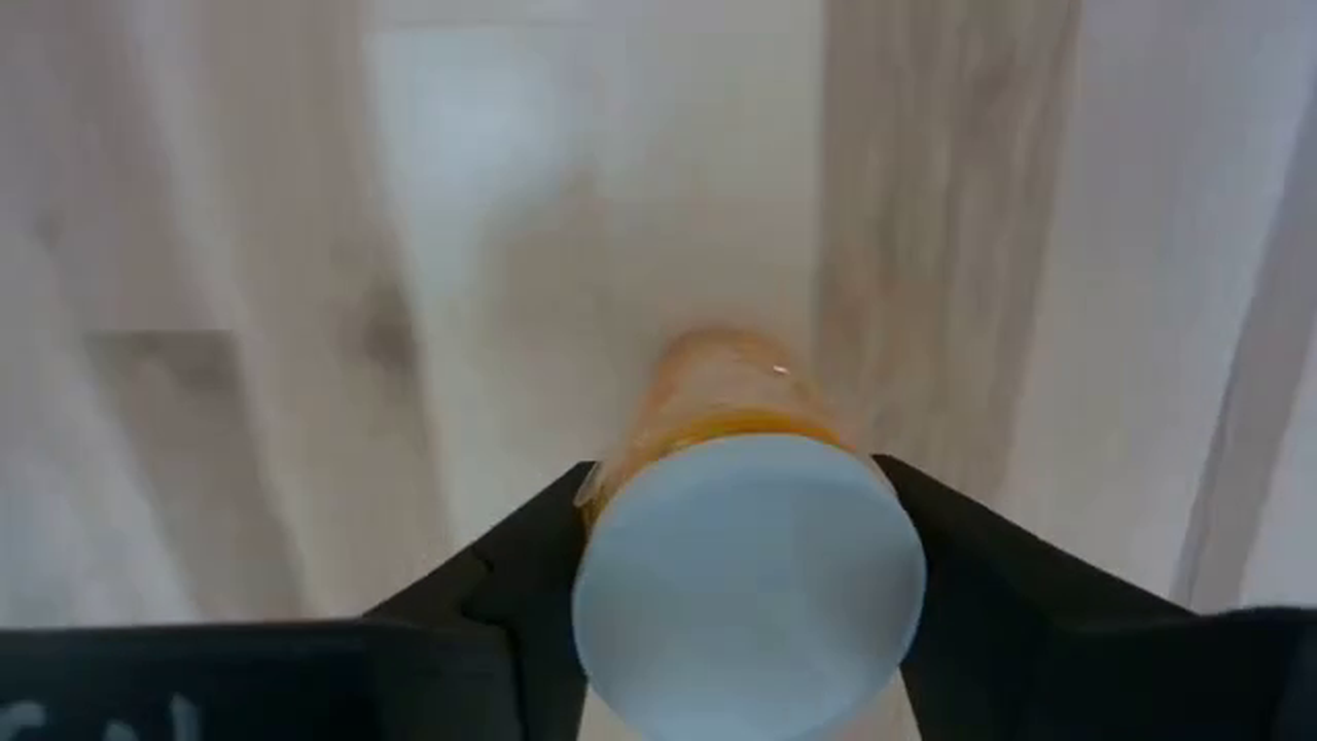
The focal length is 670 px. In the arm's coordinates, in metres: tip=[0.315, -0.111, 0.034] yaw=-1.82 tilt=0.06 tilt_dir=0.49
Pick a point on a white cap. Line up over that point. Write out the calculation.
White cap: pixel (616, 540)
Going straight down, the gripper lands at: (726, 493)
Offset right in the image ≈ -0.014 m
Offset up in the image ≈ 0.011 m (measured in the arm's xy plane; from this camera angle, the point appears below the landing spot)
Image right, in the arm's axes = (cos(yaw), sin(yaw)) = (cos(-1.82), sin(-1.82)) = (-0.247, -0.969)
Image up, in the arm's axes = (-sin(yaw), cos(yaw)) = (0.969, -0.247)
Move = offset right * image right + offset up * image up = -0.014 * (-0.247, -0.969) + 0.011 * (0.969, -0.247) = (0.014, 0.011) m
Target = tip + move = (0.315, -0.111) + (0.014, 0.011) = (0.329, -0.100) m
Distance to move = sqrt(0.014^2 + 0.011^2) = 0.018 m
Lined up before the move (within 0.02 m)? 0.018 < 0.02, so yes
